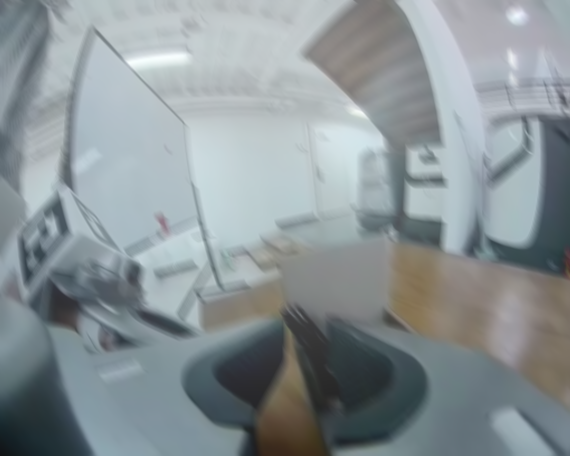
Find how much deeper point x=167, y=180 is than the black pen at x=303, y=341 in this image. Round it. 0.8 meters
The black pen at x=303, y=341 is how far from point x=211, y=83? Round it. 3.2 meters
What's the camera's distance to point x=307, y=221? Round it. 3.3 meters
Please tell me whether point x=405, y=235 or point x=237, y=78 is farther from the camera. Point x=237, y=78
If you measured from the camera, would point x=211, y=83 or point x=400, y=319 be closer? Point x=400, y=319
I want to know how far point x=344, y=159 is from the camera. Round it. 3.5 meters
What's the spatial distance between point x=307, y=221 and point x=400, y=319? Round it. 3.2 meters
